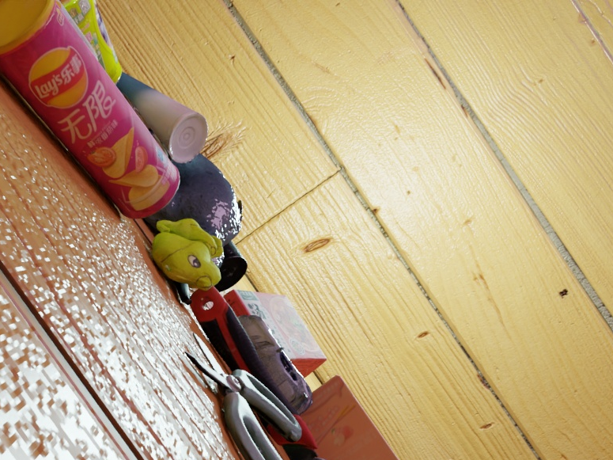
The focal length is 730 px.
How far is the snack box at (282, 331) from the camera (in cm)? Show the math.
Edges: (231, 288), (318, 367)
True size ≈ 14.0 cm
Apparent size = √((318 − 231)² + (367 − 288)²) = 118 px
Distance from the camera = focal length × true size ÷ apparent size = 730 × 14.0 ÷ 118 = 86.6 cm
